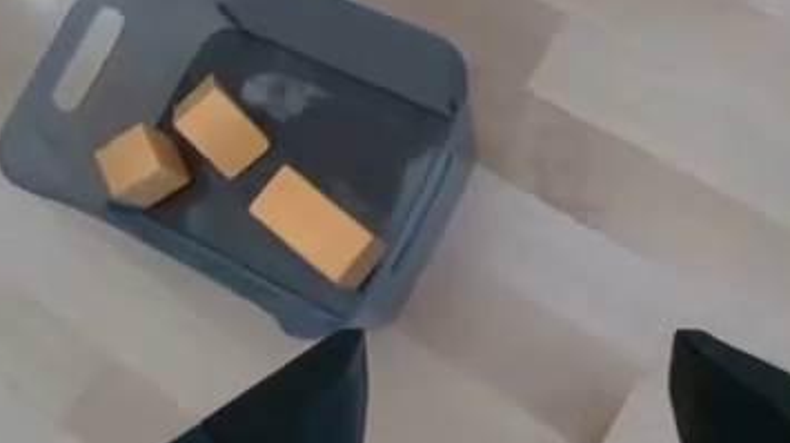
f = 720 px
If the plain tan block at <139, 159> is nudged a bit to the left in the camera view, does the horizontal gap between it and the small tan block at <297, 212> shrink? No.
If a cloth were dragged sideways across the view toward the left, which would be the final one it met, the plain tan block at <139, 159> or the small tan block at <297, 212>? The plain tan block.
